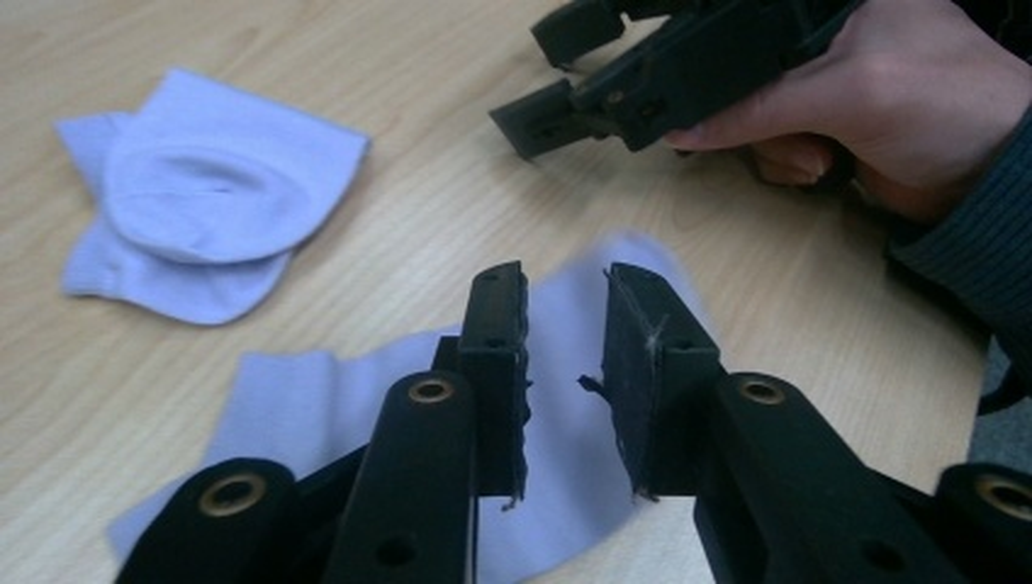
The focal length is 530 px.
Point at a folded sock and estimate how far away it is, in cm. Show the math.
Location: (195, 205)
Edge pixels: (80, 171), (316, 230)
Size in pixels = √((316 - 80)² + (230 - 171)²) = 243 px
True size ≈ 8.6 cm
Depth = focal length · true size / size in pixels = 530 · 8.6 / 243 = 18.8 cm
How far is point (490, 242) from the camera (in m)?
0.208
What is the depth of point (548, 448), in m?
0.167
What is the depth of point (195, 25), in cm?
25.7
